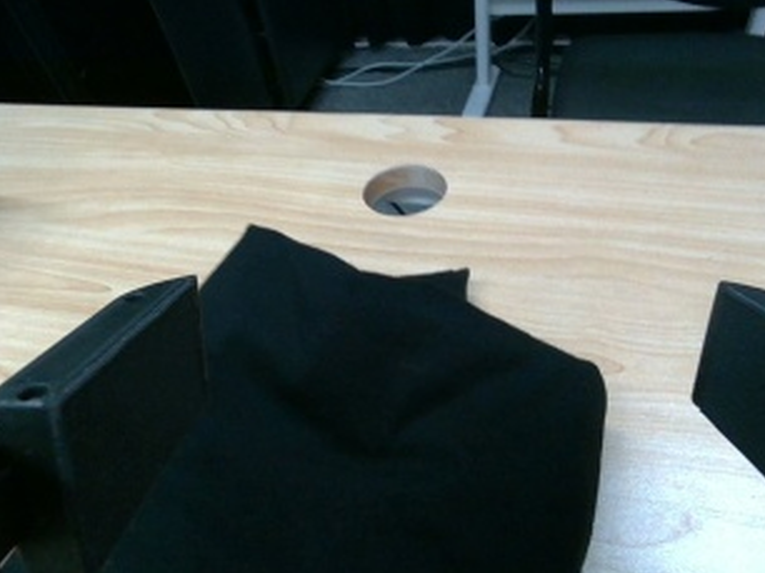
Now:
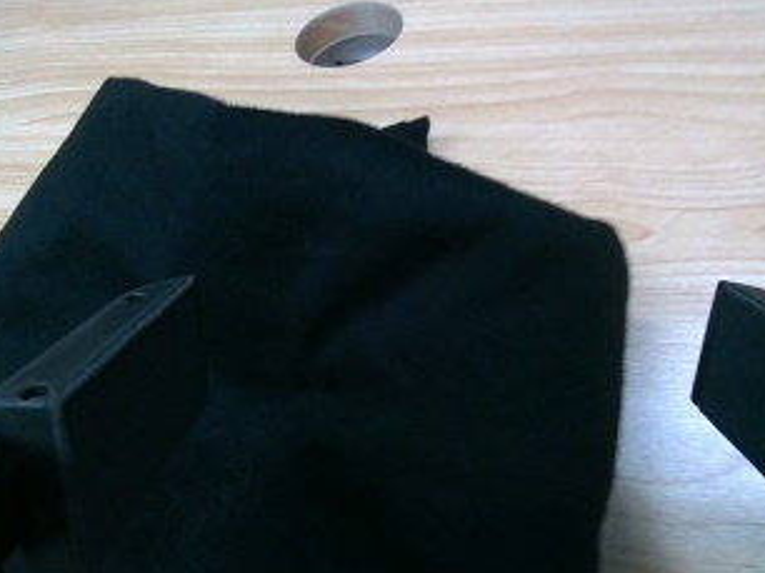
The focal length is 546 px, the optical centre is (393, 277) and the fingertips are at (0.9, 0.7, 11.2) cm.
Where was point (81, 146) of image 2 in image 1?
[238, 273]
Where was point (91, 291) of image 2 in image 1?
[241, 378]
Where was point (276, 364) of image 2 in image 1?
[371, 441]
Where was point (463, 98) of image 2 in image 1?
[492, 253]
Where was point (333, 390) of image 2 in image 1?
[411, 461]
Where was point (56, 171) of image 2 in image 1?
[219, 290]
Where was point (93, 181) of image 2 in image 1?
[250, 302]
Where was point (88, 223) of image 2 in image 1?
[249, 333]
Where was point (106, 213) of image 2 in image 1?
[261, 327]
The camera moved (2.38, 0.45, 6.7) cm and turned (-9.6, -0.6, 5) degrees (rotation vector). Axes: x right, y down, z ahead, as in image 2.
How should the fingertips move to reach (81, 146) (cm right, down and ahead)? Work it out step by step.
In image 1: (238, 273)
Lens distortion: small
Corrected for the turn = (238, 273) rotated by (9.6, 0.6, -5) degrees = (238, 194)
Parallax in x = 238 - 81 = 157 px
Pixels from centre = 238 - 393 = -155 px
Depth = (focal length · move right - pixels from centre · move ahead) / parallax = (546 · 2.38 - (-155) · 6.7) / 157 = (1299.48 - (-1038.5)) / 157 = 2337.98 / 157 = 14.9 cm
Right of the camera = (x - centre x) · depth / focal length = (81 - 393) · 14.9 / 546 = -8.5 cm
Down from the camera = (y - centre y) · depth / focal length = (146 - 277) · 14.9 / 546 = -3.6 cm
Offset = (right, down, depth) - fingertips = (-8.5, -3.6, 14.9) - (0.9, 0.7, 11.2) = (-9.4, -4.3, 3.7) cm
Between the fingers? no
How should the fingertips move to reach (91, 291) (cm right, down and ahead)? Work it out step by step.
In image 1: (241, 378)
Lens distortion: small
Corrected for the turn = (241, 378) rotated by (9.6, 0.6, -5) degrees = (255, 298)
Parallax in x = 255 - 91 = 164 px
Pixels from centre = 255 - 393 = -138 px
Depth = (focal length · move right - pixels from centre · move ahead) / parallax = (546 · 2.38 - (-138) · 6.7) / 164 = (1299.48 - (-924.6)) / 164 = 2224.08 / 164 = 13.6 cm
Right of the camera = (x - centre x) · depth / focal length = (91 - 393) · 13.6 / 546 = -7.5 cm
Down from the camera = (y - centre y) · depth / focal length = (291 - 277) · 13.6 / 546 = 0.3 cm
Offset = (right, down, depth) - fingertips = (-7.5, 0.3, 13.6) - (0.9, 0.7, 11.2) = (-8.4, -0.4, 2.4) cm
Between the fingers? no
